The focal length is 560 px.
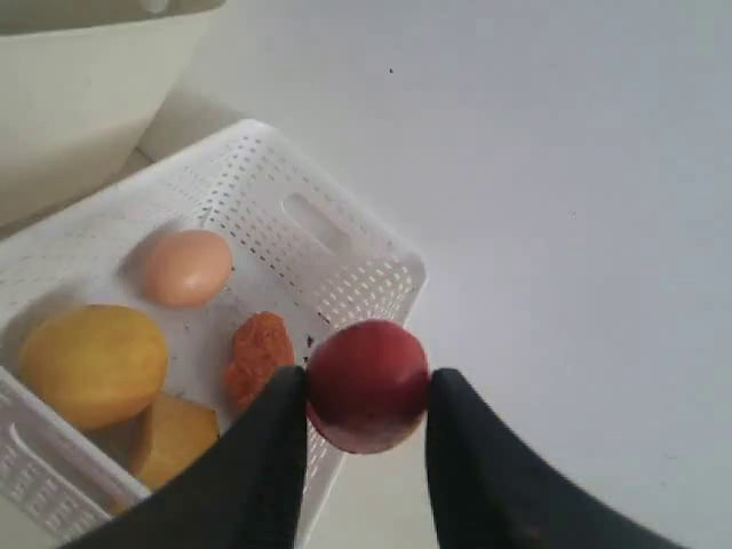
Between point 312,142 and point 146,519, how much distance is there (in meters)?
0.29

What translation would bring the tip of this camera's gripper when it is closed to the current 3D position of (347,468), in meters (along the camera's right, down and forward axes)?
(-0.011, 0.091, 0.205)

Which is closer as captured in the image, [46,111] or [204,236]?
[46,111]

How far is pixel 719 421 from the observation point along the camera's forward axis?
1.057ft

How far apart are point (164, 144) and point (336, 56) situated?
0.470 ft

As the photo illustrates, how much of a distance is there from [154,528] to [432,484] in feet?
0.20

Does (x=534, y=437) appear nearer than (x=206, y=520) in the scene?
No

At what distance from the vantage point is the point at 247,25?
32.6 cm

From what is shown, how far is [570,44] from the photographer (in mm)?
265

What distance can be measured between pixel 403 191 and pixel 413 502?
0.608 ft

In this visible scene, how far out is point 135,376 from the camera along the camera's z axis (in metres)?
0.24

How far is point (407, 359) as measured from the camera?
0.11 meters

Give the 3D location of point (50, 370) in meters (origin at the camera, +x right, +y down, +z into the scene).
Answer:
(-0.121, 0.046, 0.220)

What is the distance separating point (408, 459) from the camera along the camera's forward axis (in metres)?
0.36

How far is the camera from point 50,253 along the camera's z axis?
224 millimetres

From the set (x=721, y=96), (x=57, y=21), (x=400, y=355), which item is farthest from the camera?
(x=57, y=21)

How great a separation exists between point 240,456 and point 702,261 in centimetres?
27.9

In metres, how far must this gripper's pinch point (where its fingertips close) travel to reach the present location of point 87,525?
0.14

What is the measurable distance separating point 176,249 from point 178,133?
10.9 cm

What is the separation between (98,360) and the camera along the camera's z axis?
0.23m

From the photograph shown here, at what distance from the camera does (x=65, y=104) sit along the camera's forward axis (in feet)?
0.78

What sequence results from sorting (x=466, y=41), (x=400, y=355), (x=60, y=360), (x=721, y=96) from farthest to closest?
(x=466, y=41), (x=721, y=96), (x=60, y=360), (x=400, y=355)

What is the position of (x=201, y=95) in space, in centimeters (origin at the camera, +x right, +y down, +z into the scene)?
(-10.2, -9.9, 35.8)

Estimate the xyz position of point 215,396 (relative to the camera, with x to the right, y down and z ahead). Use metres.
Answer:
(-0.079, 0.077, 0.302)

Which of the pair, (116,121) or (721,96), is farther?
(116,121)

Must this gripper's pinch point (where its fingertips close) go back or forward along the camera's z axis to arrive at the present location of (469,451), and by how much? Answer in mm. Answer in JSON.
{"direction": "back", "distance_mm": 36}

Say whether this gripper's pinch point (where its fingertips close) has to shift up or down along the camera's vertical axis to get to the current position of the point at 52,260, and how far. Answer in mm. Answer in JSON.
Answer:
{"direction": "up", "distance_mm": 30}
